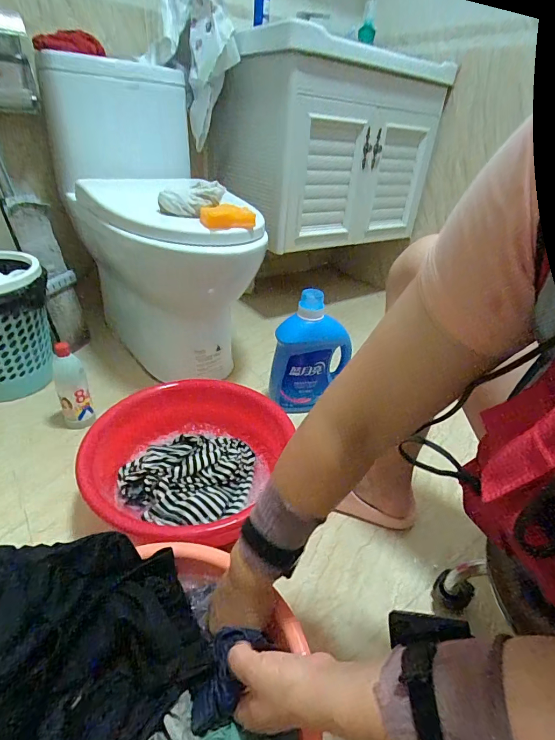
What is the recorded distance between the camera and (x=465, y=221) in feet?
0.870

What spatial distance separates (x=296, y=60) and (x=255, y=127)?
197mm

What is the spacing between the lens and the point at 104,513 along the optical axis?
54.3 centimetres

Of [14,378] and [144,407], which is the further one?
[14,378]

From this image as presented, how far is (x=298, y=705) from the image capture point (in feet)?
1.061

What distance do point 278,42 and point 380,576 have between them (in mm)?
1199

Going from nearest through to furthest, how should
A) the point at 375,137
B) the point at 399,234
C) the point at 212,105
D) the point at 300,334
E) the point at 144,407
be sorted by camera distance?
1. the point at 144,407
2. the point at 300,334
3. the point at 212,105
4. the point at 375,137
5. the point at 399,234

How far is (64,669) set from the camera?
35.1cm

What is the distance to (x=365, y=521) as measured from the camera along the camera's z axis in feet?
2.327

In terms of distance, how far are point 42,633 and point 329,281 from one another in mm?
1259

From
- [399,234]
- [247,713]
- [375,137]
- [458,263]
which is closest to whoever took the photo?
[458,263]

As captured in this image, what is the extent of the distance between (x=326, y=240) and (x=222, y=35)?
0.581 m

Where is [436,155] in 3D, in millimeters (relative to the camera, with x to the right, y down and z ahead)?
(501, -677, 1217)

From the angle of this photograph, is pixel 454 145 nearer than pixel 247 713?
No

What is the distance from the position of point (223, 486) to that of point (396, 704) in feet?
1.544

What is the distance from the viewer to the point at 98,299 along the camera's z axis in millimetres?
1112

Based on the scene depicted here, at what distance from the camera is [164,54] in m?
0.918

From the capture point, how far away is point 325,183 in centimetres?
112.0

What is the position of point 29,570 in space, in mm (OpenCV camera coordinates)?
(-254, 206, 397)

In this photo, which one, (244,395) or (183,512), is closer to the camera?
(183,512)

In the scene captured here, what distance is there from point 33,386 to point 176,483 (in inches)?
18.95

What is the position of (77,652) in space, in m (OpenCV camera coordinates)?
(-0.186, 0.263, 0.360)

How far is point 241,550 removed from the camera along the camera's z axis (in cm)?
43.0
